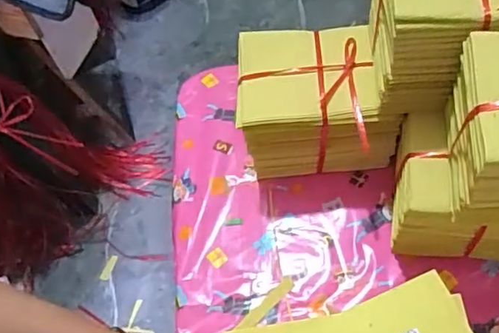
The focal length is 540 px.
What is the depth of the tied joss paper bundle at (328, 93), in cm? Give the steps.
Opposite edges: (235, 118), (400, 118)
True size ≈ 18.7 cm
Apparent size = 400 - 235 = 165 px
Distance = focal length · true size / apparent size = 540 · 18.7 / 165 = 61.2 cm
